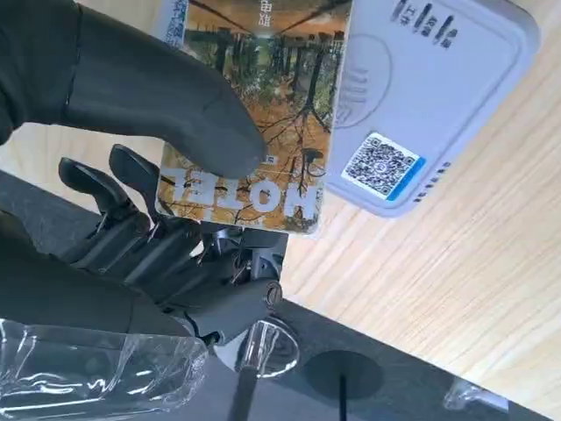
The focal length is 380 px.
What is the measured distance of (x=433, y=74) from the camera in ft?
0.440

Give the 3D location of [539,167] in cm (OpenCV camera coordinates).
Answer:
(11.7, -1.9, 17.9)

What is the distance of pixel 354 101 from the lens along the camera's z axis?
0.142m

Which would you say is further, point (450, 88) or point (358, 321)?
point (358, 321)

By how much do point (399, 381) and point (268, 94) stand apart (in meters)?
1.515

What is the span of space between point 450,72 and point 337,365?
4.668 ft

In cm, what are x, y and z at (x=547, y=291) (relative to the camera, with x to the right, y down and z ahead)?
(14.3, 4.4, 21.3)

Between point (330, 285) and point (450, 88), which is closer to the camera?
point (450, 88)

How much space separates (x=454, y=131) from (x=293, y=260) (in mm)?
111

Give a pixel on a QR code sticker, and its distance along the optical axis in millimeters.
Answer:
[379,166], 155 millimeters

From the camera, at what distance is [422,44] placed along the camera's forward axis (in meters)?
0.130

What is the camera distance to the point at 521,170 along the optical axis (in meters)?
0.180

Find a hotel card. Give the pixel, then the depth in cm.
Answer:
[267, 105], 12.6 cm

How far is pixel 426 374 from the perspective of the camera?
137.4 cm

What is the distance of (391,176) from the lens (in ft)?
0.515

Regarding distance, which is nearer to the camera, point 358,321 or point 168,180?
point 168,180

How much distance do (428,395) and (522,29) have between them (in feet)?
5.151

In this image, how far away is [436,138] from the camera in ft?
0.479

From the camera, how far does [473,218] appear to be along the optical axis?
0.642ft

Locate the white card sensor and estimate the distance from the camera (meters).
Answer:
(424, 105), 0.140 meters
